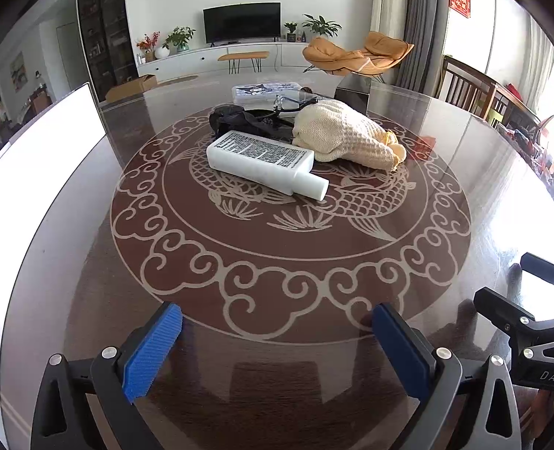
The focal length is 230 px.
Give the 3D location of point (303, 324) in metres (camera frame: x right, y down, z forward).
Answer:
(0.014, 0.052, 0.109)

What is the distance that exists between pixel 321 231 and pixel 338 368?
0.282 feet

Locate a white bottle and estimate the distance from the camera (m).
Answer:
(263, 161), 0.168 m

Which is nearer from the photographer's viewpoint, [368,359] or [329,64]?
[368,359]

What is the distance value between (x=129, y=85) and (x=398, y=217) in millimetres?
3019

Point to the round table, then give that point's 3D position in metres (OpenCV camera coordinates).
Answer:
[447,161], at (0.216, -0.085, 0.221)

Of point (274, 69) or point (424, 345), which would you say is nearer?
point (424, 345)

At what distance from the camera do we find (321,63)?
4.683 ft

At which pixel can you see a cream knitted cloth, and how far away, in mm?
(340, 131), 166 mm

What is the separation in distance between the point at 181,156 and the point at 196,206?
0.081m

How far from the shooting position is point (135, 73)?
2.094 metres

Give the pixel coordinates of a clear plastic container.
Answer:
(266, 91)

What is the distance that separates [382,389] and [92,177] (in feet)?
1.084

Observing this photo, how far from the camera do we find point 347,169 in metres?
0.192

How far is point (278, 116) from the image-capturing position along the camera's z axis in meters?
0.211

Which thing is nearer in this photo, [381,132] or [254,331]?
[254,331]

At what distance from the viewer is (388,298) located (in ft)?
0.383

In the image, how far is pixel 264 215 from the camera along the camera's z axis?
156 millimetres

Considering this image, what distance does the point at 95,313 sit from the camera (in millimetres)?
105

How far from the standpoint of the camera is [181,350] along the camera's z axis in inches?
3.85

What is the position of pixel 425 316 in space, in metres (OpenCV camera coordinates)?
(0.090, 0.054, 0.108)
